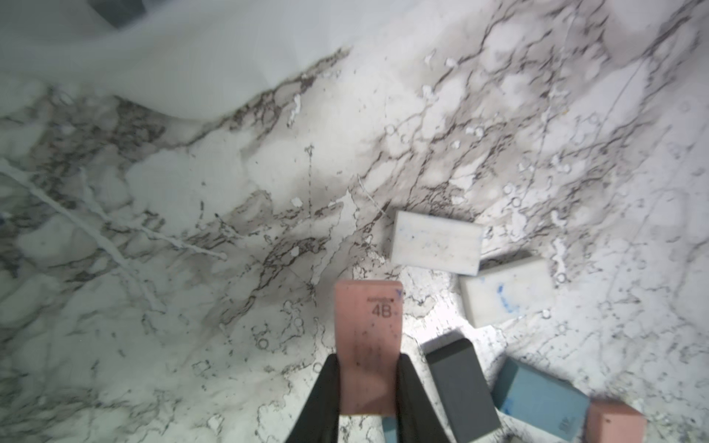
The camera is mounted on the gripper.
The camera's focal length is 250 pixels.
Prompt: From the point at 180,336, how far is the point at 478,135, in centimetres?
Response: Somewhere around 17.6 centimeters.

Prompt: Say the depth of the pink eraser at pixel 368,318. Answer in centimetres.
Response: 8.3 centimeters or so.

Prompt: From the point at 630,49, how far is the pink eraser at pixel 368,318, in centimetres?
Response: Approximately 18.5 centimeters.

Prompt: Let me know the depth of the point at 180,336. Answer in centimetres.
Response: Around 12.2 centimeters.

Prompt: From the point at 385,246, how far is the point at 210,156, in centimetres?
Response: That's roughly 9.4 centimeters.

